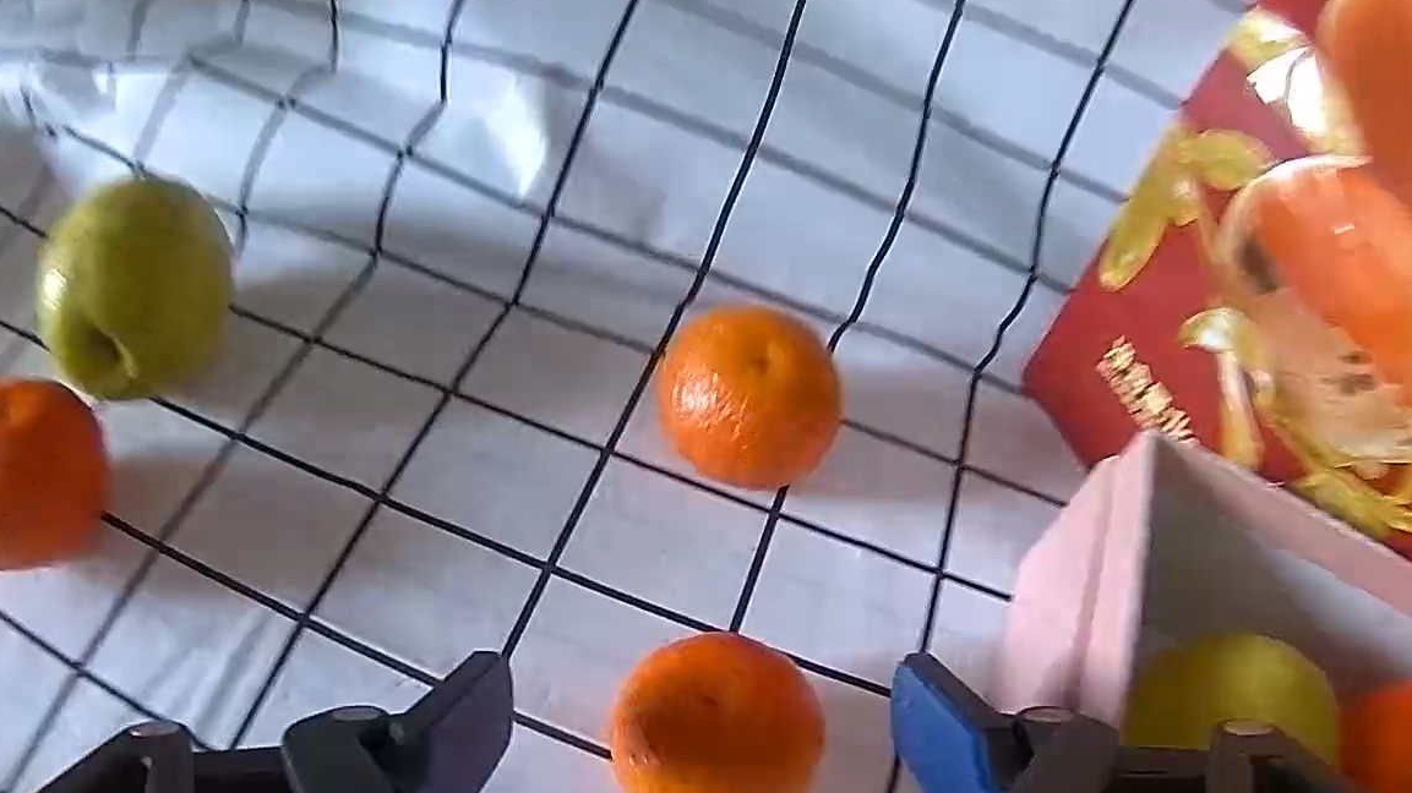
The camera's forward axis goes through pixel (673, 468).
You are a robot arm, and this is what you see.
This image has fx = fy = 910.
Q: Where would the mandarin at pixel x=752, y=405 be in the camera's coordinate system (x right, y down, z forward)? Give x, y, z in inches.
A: (0.5, -0.4, 8.6)
